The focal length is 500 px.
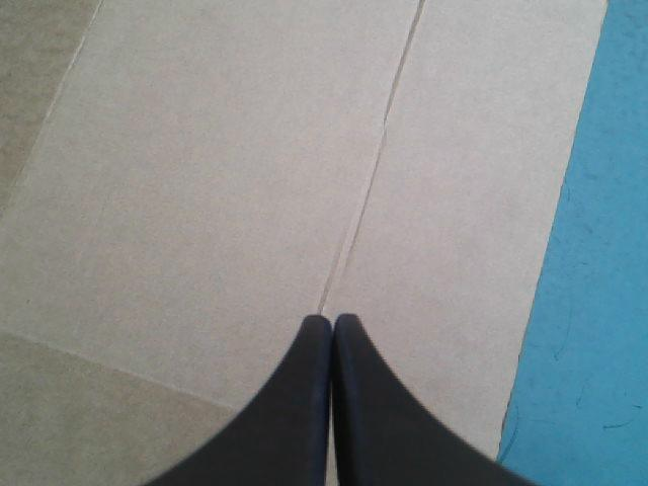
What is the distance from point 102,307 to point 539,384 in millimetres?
229

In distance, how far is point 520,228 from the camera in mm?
268

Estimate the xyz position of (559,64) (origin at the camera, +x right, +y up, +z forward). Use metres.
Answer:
(0.134, 0.088, 0.287)

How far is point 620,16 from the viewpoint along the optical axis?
11.47 inches

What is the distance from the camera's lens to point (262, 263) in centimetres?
27.1

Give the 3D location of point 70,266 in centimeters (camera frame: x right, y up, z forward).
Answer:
(-13.8, -2.6, 27.5)

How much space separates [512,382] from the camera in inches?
9.94

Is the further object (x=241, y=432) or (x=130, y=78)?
(x=130, y=78)

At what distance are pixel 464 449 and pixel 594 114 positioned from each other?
0.867ft

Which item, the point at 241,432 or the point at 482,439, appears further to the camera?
the point at 482,439

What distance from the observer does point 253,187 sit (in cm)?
28.0

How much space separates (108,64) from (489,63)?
22.4 centimetres

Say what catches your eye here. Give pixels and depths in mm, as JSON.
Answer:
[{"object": "strip", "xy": [608, 254], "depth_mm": 263}]

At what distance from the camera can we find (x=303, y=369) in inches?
3.61

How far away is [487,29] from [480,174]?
8.9 centimetres

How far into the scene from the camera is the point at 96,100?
0.296 meters

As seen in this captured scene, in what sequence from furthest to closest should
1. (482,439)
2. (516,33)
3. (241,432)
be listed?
(516,33) → (482,439) → (241,432)

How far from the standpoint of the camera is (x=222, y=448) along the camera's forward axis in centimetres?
6.8
